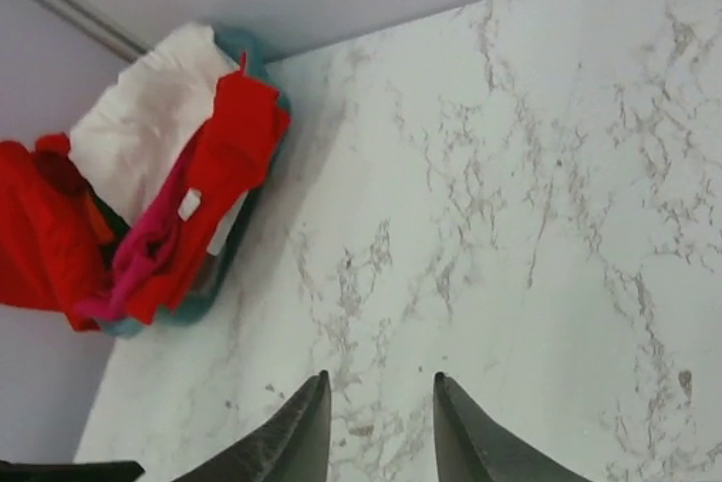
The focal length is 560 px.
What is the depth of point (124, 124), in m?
0.666
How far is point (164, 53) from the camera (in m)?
0.648
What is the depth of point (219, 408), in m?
0.571
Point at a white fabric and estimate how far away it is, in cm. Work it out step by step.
Location: (132, 134)
Edges: (93, 187), (213, 43)
Size in pixels = √((213 - 93)² + (187 - 43)²) = 187 px
Actual size ≈ 22.8 cm
Depth = focal length · actual size / size in pixels = 560 · 22.8 / 187 = 68.3 cm
